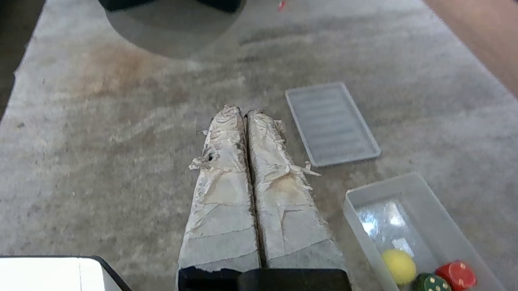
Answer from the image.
The yellow ball has a width of 0.054m.
Judging by eye, the red die at (x=455, y=276) is 0.590m from the camera.
Width-wise, the red die at (x=455, y=276) comes in at 0.053m.
The z-distance from the camera to the green die at (x=432, y=286) is 0.583m.
